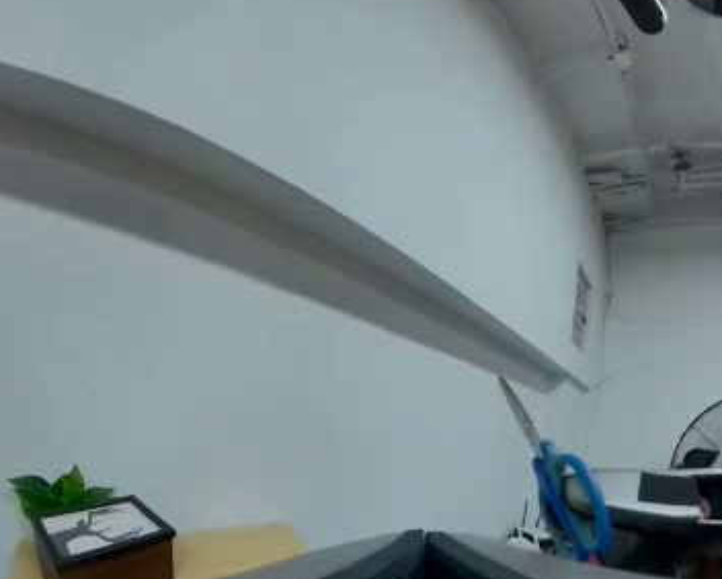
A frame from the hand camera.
Locate the scissors and estimate the distance from the camera (inches).
=> [565, 487], 5.2 inches
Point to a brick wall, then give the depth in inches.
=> This image doesn't seem to have a brick wall in it.
